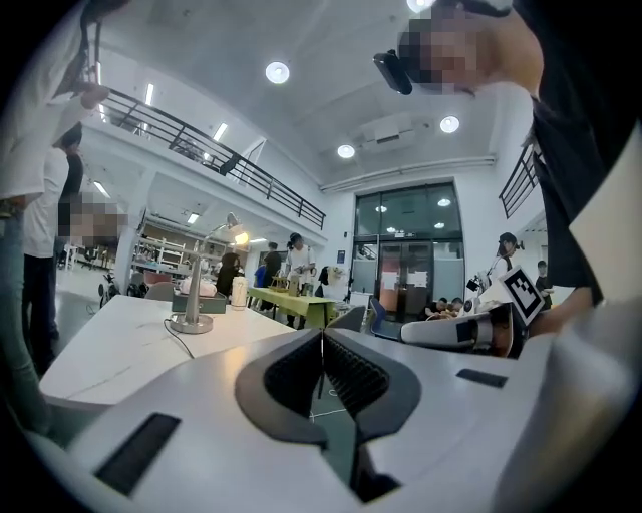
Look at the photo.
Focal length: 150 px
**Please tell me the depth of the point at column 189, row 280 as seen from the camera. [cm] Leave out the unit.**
54.6

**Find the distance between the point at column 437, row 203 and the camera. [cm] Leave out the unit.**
390.0

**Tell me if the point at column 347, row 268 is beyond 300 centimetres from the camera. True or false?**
true

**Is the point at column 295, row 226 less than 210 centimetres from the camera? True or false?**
false

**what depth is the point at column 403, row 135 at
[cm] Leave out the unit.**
319.9

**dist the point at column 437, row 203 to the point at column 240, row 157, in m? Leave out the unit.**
5.685

